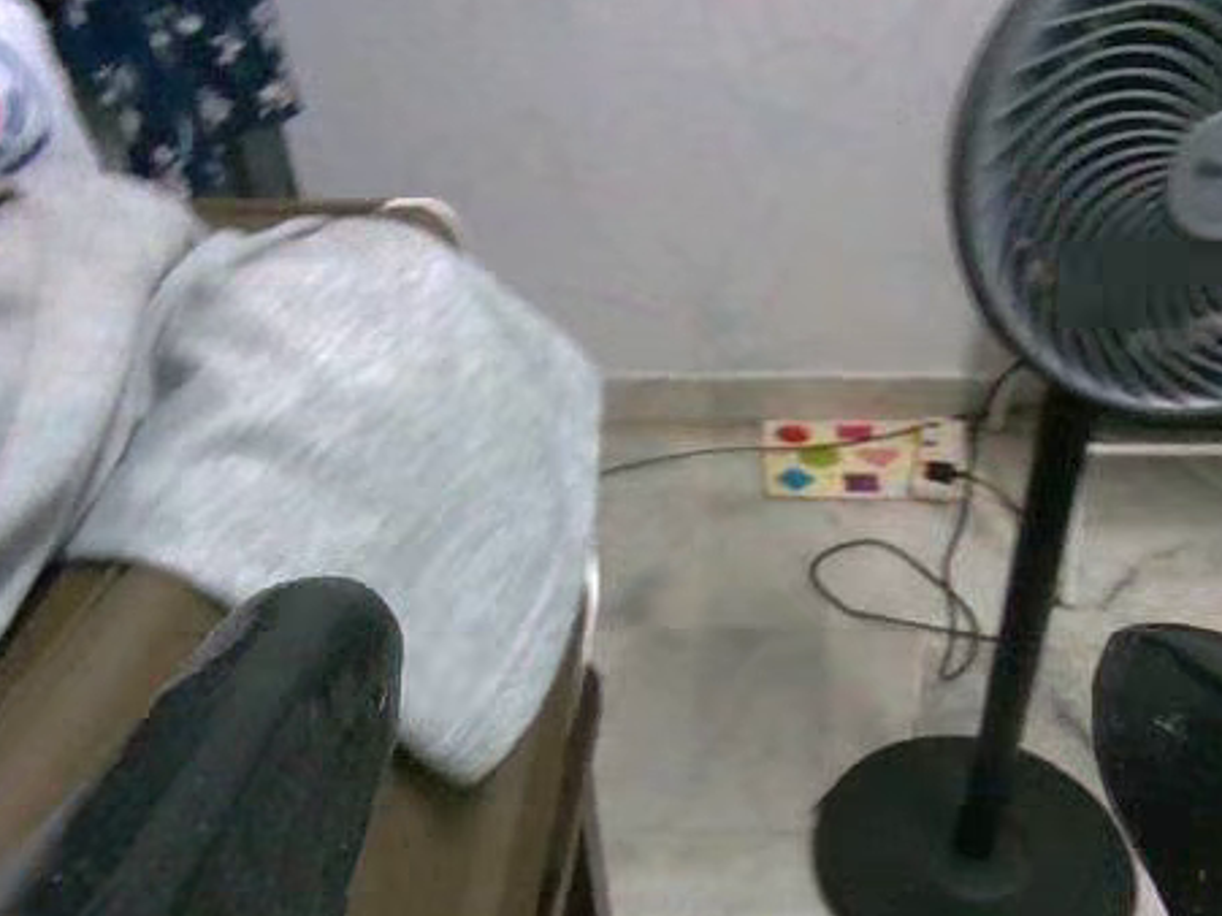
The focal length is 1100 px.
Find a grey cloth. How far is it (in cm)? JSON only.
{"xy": [372, 418], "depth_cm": 29.9}
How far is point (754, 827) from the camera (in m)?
1.07
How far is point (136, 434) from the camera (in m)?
0.26
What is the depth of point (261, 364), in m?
0.28
